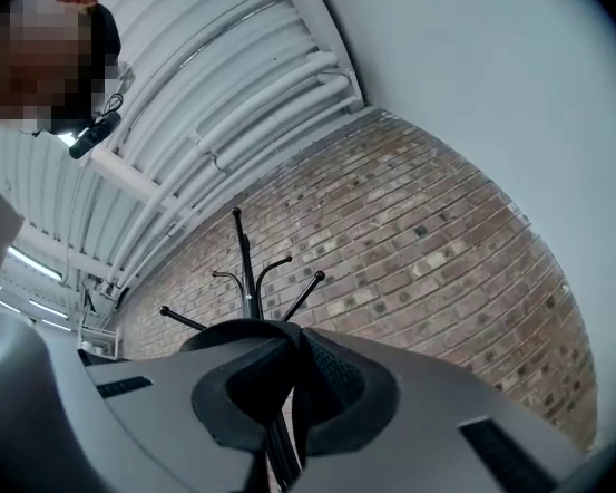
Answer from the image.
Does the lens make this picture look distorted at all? Yes, it has a strong wide-angle look that bends straight lines, and the corners are dark.
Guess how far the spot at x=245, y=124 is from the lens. 85 cm
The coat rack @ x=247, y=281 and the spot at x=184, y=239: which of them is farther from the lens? the spot at x=184, y=239
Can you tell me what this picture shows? A grey and black gripper points toward a black stand with curved hooks in front of a brick wall, under a white ridged ceiling with pipes, with a pixelated patch in the top left corner.
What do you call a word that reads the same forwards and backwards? A palindrome
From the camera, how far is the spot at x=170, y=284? 116 cm
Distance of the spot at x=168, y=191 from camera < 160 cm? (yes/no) yes
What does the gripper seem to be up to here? Unclear; its jaws seem closed, holding nothing obvious
